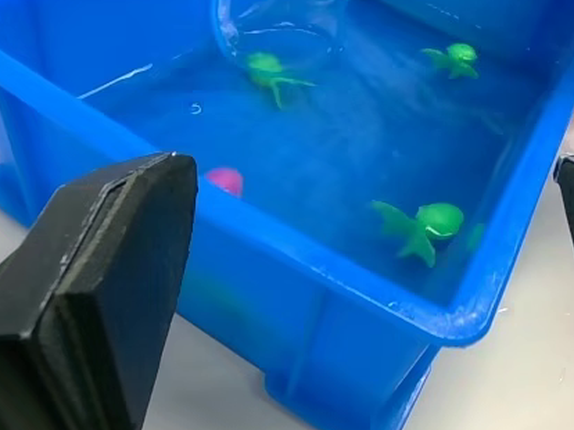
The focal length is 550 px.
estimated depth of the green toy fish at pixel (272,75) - 0.290 meters
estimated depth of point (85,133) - 0.149 meters
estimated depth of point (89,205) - 0.071 meters
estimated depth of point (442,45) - 0.355 meters
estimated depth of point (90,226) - 0.067 meters
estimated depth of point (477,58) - 0.351 meters
